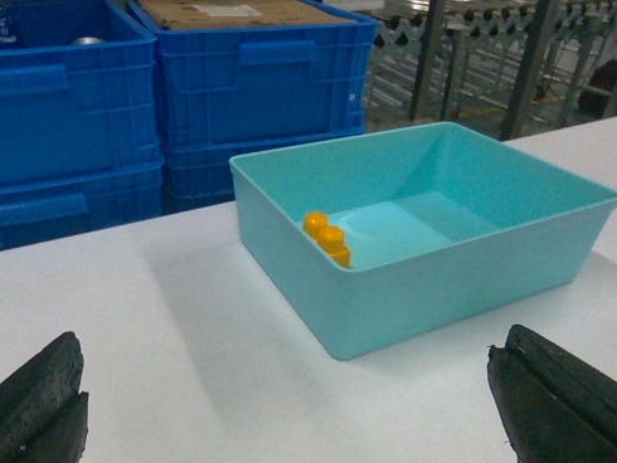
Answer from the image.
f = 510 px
Query: Estimate the distance between the camera and the tray at pixel (440, 274).
Result: 407 millimetres
Query: What's the left-right separation from the fingertips to the tray at pixel (440, 274)?
Result: 146 millimetres to the right
